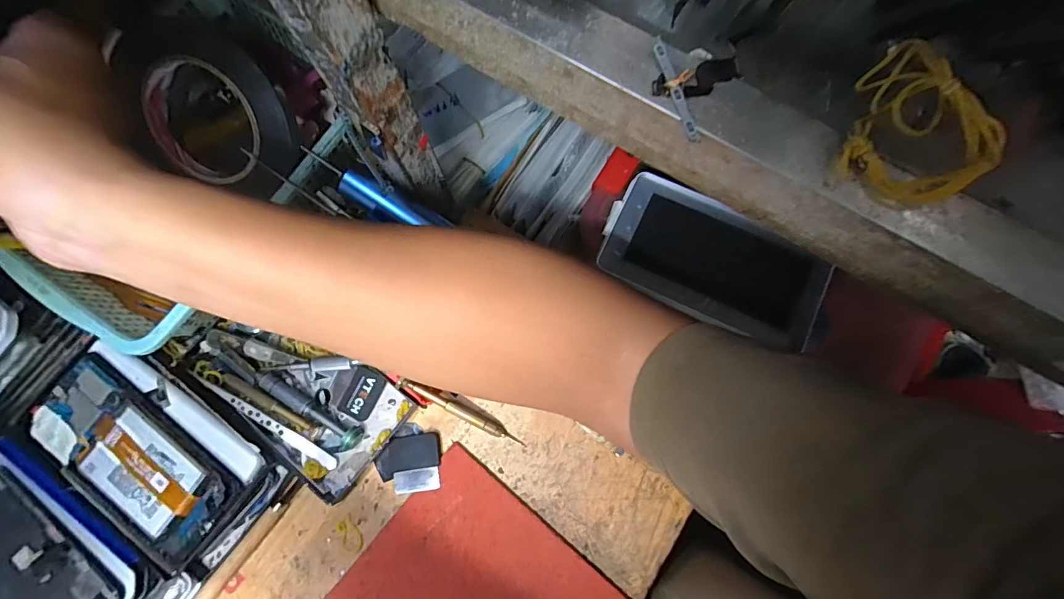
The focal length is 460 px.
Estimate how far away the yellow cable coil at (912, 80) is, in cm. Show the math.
Opposite edges: (862, 75), (960, 192)
Real span across the line of sight ≈ 5.1 cm
Apparent span = √((960 - 862)² + (192 - 75)²) = 153 px
Depth = focal length · real span / apparent span = 460 · 5.1 / 153 = 15.3 cm
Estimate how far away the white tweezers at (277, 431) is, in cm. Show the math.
Opposite edges: (202, 377), (331, 470)
Real span across the line of sight ≈ 12.5 cm
Apparent span = √((331 - 202)² + (470 - 377)²) = 159 px
Depth = focal length · real span / apparent span = 460 · 12.5 / 159 = 36.2 cm
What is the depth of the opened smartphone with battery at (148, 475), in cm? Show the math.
Opposite edges: (53, 388), (210, 536)
Real span across the line of sight ≈ 15.8 cm
Apparent span = √((210 - 53)² + (536 - 388)²) = 216 px
Depth = focal length · real span / apparent span = 460 · 15.8 / 216 = 33.6 cm
